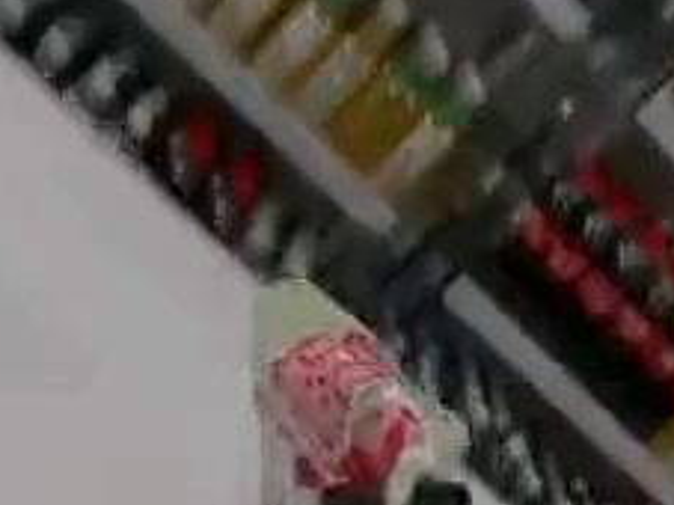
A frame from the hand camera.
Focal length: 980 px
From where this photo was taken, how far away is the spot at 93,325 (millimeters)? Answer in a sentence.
From where the picture was taken, the spot at 93,325 is about 425 millimeters away.
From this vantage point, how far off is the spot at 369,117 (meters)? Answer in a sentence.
From the lens, the spot at 369,117 is about 1.31 meters away.
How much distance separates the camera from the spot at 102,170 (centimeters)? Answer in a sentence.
The depth of the spot at 102,170 is 55 centimeters.
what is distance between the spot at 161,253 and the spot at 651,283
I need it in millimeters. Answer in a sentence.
The distance from the spot at 161,253 to the spot at 651,283 is 1031 millimeters.
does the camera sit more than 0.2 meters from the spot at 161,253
Yes.
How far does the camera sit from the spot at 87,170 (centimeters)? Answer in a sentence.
Along the camera's viewing axis, the spot at 87,170 is 53 centimeters out.
